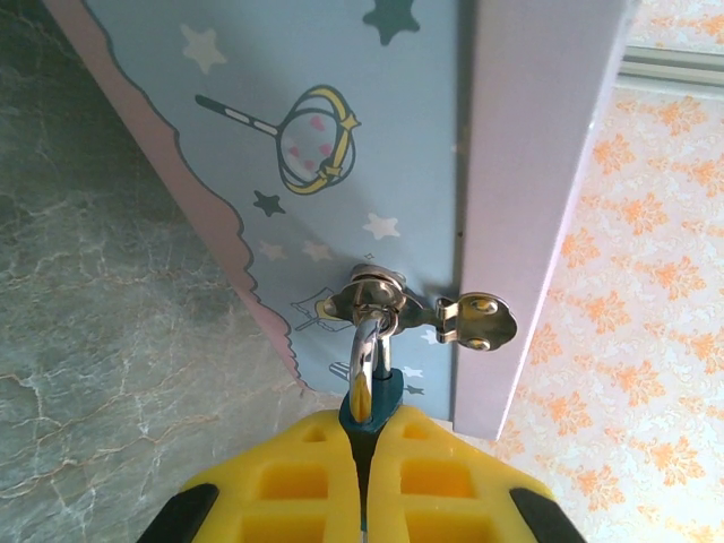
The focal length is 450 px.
how far away is pixel (652, 35) from the camera in this shot
Report lengths in cm. Digits only.
=> 57.8
How much distance separates the camera from the shackle located at (364, 339)? Report lengths in cm. Digits only.
=> 8.1
camera to pixel (518, 239) distance pls
Report lengths in cm. Digits only.
=> 6.9
does pixel (231, 147) sit closer to the lens than pixel (256, 270) does
(Y/N)
=> Y
